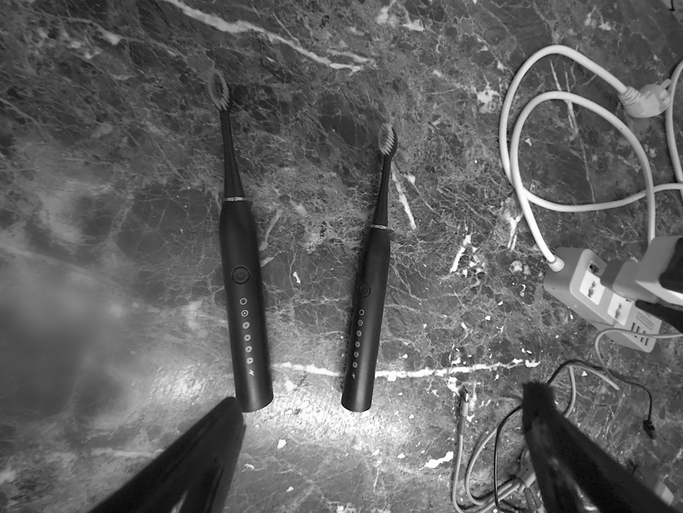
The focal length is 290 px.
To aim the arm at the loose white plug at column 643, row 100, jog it 303 millimeters to the right and 82 millimeters up.
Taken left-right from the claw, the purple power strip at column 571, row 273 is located 191 millimeters to the right.
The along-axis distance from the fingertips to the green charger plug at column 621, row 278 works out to 159 millimeters.
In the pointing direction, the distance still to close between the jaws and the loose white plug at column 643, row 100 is 305 millimeters.
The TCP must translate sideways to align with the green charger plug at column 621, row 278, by 218 millimeters to the right.
